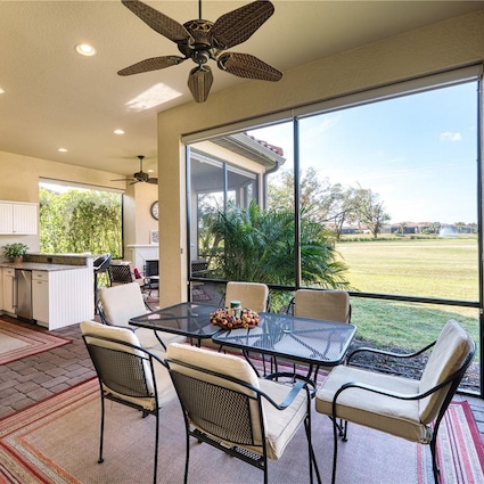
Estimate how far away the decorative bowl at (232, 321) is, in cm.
232.8
